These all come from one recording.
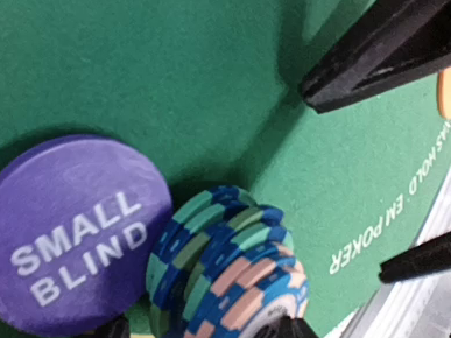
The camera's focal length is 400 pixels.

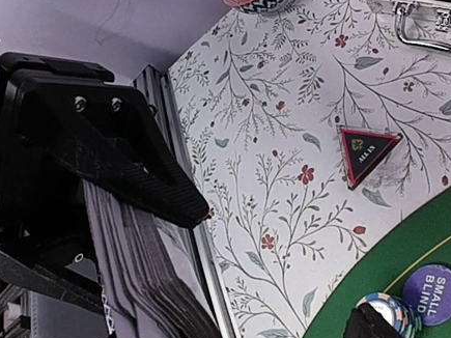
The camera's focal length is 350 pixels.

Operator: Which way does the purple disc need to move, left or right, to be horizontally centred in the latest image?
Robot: Left
